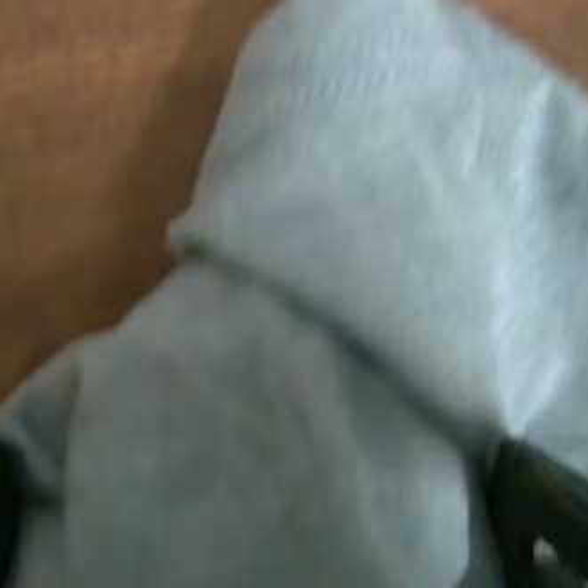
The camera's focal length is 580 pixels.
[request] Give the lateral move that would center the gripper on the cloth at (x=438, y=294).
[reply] Right 0.031 m.
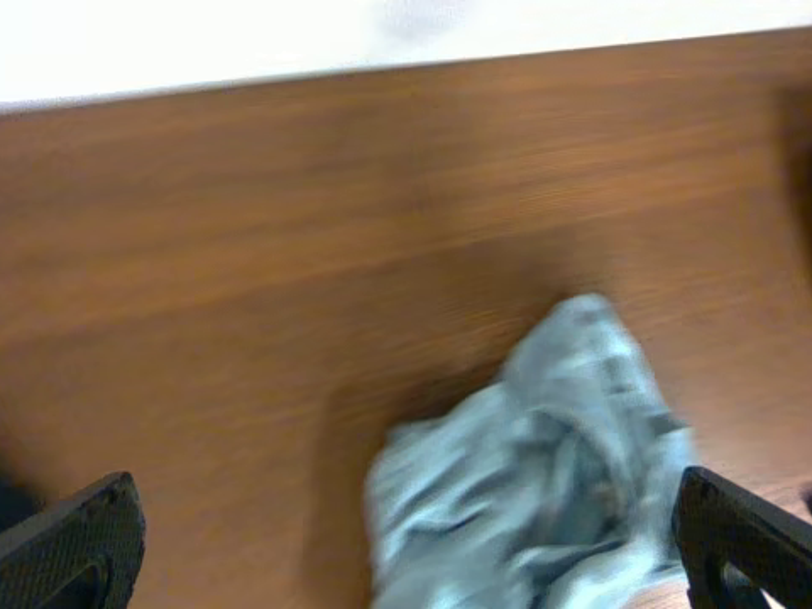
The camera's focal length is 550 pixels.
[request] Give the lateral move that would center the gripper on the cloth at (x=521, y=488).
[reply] Right 0.066 m.
